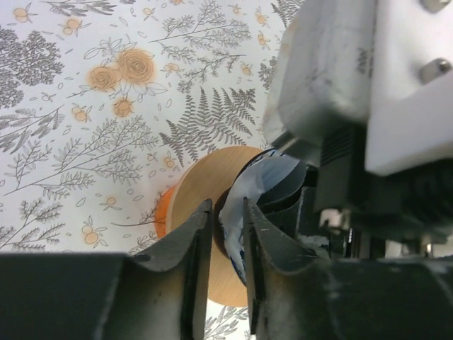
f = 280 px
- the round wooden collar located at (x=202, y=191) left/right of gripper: left
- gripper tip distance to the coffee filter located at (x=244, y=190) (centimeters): 1.9
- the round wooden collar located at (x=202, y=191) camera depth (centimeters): 20.0
